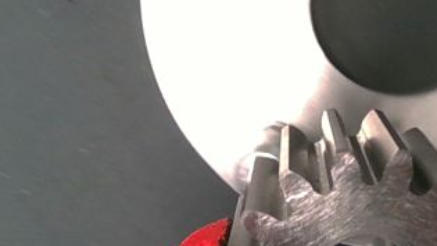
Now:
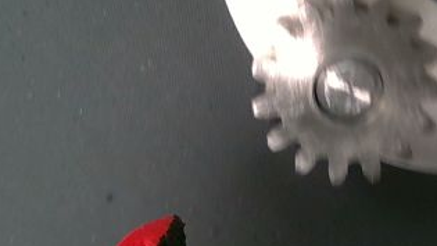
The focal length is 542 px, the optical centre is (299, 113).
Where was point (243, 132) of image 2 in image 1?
[183, 210]
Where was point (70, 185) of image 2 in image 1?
out of view
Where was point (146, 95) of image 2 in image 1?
[87, 175]
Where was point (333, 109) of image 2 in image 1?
moved
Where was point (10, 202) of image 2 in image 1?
out of view
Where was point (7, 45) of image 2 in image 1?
out of view
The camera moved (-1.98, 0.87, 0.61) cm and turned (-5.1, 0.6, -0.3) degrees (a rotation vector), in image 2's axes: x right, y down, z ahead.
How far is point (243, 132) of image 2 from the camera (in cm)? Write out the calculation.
In image 1: (183, 210)
Lens distortion: small
With the camera's turn undone = (183, 210) rotated by (5.1, -0.6, 0.3) degrees = (178, 160)
Disparity in x = 178 − 243 = -65 px
Pixels from centre = 178 − 299 = -121 px
Depth = (focal length × move right − pixels from centre × move ahead) ÷ disparity = (542 × (-1.98) − (-121) × 0.61) ÷ (-65) = (-1073.16 − (-73.81)) ÷ (-65) = -999.35 ÷ (-65) = 15.4 cm
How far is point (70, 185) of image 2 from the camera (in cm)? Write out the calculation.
In image 1: out of view, so can't triangulate
Estimated depth ≈ 15.0 cm
